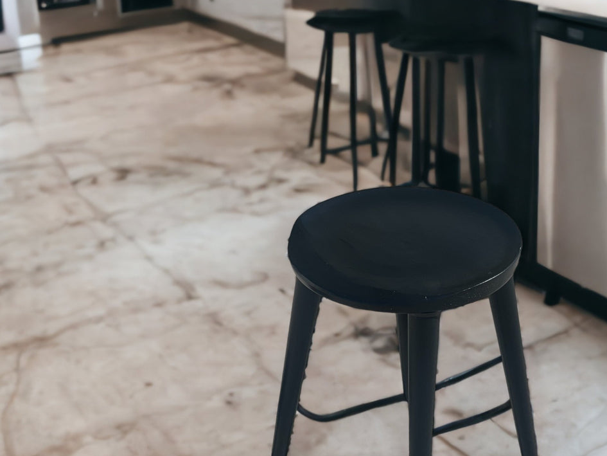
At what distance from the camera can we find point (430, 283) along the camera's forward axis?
4.23 feet

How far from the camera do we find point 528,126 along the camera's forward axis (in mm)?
2267

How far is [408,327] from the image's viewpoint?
4.77ft

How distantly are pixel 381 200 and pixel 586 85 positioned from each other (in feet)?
2.59

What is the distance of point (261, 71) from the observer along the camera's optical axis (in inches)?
198

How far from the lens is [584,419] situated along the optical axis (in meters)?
1.89

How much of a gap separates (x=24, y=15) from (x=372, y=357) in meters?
3.87

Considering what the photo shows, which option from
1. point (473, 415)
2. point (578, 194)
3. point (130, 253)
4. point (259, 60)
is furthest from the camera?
point (259, 60)

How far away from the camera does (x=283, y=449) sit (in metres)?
1.74

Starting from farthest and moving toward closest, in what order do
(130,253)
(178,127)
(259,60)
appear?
(259,60) → (178,127) → (130,253)

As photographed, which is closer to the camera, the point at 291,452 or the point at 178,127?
the point at 291,452

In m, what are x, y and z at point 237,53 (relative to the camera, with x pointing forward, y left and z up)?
(5.49, 0.45, 1.18)

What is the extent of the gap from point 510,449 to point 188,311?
1.06 metres

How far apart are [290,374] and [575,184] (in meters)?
1.02

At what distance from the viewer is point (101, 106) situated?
176 inches

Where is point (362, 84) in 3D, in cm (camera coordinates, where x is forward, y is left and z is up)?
(348, -25, 62)

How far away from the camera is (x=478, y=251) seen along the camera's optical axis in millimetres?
1375

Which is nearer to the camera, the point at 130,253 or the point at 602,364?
the point at 602,364

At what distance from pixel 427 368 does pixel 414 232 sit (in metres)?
0.24

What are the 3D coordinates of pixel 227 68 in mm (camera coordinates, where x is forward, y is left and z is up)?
(5114, 480, 1002)

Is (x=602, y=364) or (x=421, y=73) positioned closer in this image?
(x=602, y=364)

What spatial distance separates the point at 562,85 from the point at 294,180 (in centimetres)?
147

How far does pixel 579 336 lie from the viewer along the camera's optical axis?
87.2 inches
